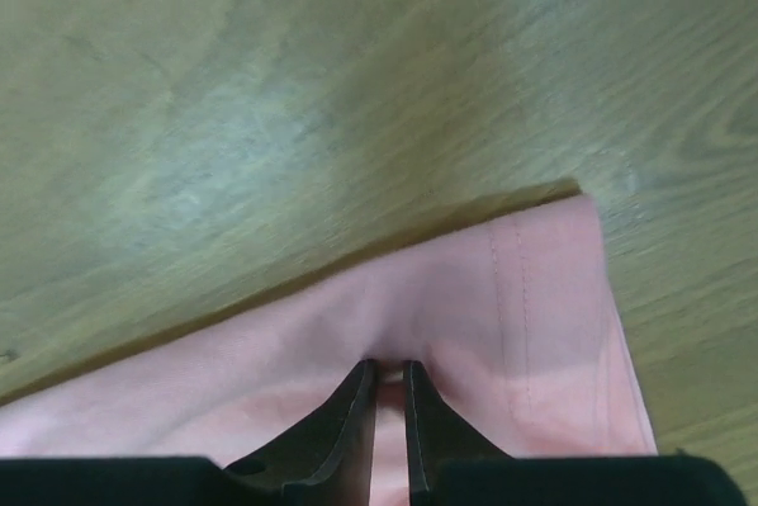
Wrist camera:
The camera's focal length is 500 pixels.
(1) depth of the magenta garment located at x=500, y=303
In centimeters, please. Roughly is fine. Use a full sentence.
Solution: Seen from the camera, the magenta garment lies at a depth of 14 centimetres.
(2) How far must the arm move sideways so the gripper is aligned with the magenta garment, in centimeters? Roughly is fine. Use a full sentence.
Solution: The off-center distance of the magenta garment from the gripper centerline is 3 centimetres right.
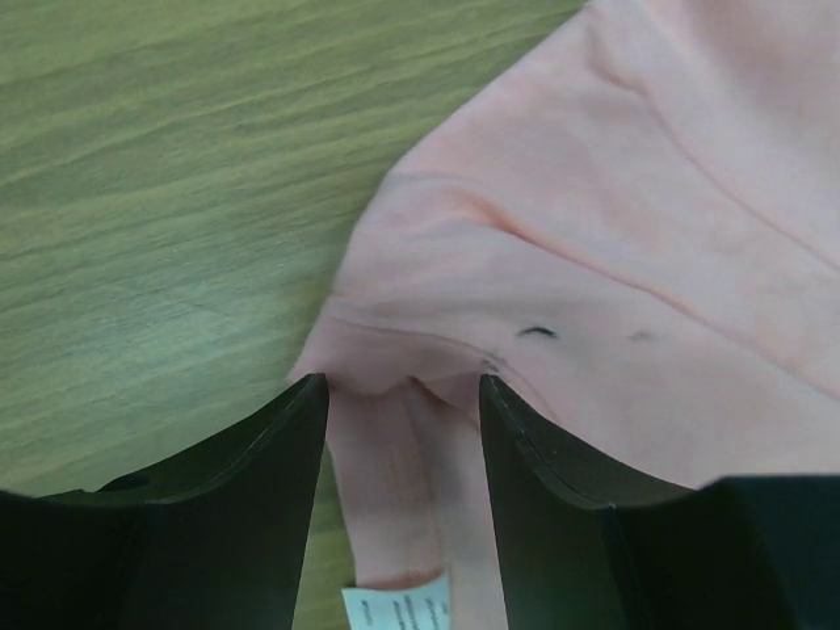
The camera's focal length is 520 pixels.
(3) depth of the soft matt salmon-pink cloth t-shirt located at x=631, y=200
In centimeters, please. Roughly is fine. Use a full sentence.
Solution: Seen from the camera, the soft matt salmon-pink cloth t-shirt lies at a depth of 16 centimetres.
(4) How far must the arm move sideways so the gripper is aligned with the soft matt salmon-pink cloth t-shirt, in centimeters? Roughly is fine. Use a full sentence.
Solution: The off-center distance of the soft matt salmon-pink cloth t-shirt from the gripper centerline is 7 centimetres right.
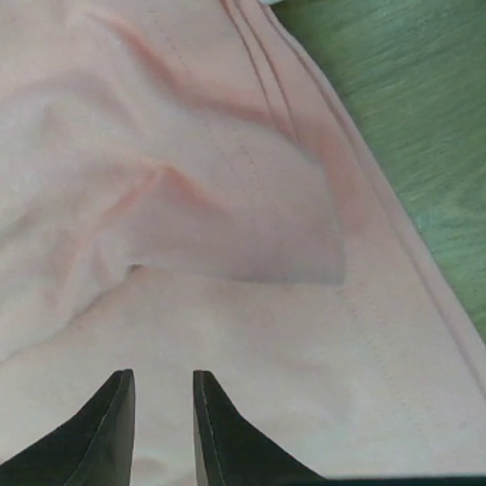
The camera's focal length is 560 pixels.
(5) depth of the cloth located at x=87, y=172
In centimeters, please. Roughly is fine. Use a full sentence.
Solution: Seen from the camera, the cloth located at x=87, y=172 lies at a depth of 19 centimetres.
